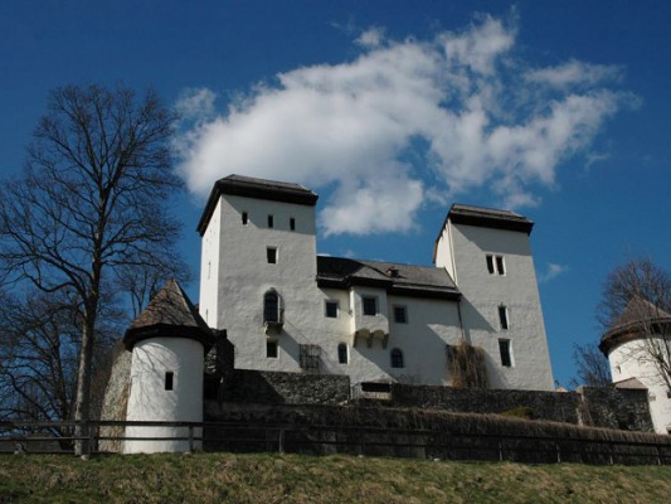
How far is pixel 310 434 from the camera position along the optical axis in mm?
25569

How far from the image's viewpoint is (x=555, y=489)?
2275cm

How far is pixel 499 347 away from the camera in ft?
130

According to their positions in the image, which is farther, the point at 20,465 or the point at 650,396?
the point at 650,396

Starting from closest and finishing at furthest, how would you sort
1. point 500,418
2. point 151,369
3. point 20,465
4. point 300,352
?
point 20,465 < point 151,369 < point 500,418 < point 300,352

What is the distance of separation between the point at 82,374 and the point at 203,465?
6905mm

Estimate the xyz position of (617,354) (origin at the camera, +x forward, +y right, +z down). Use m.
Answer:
(38.93, 14.22, 5.18)

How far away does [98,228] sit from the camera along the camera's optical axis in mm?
26842

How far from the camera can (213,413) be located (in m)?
25.5

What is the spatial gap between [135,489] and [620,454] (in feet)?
62.3

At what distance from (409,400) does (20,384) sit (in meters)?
16.0

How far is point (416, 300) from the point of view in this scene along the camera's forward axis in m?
39.2

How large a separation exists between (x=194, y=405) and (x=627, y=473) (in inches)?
579

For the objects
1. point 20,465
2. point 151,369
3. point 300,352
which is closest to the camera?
point 20,465

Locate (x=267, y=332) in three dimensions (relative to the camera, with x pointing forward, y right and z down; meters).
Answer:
(35.74, -3.14, 3.69)

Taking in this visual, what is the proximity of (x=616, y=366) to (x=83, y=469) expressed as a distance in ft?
94.8

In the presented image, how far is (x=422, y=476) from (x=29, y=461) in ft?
34.0

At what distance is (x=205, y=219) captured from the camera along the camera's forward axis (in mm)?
41208

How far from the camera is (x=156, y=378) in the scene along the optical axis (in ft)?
79.0

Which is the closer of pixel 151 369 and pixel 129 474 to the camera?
pixel 129 474

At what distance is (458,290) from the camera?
133 feet

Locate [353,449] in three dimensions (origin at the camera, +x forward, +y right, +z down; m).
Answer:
(25.92, 0.59, 6.60)

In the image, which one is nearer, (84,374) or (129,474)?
(129,474)
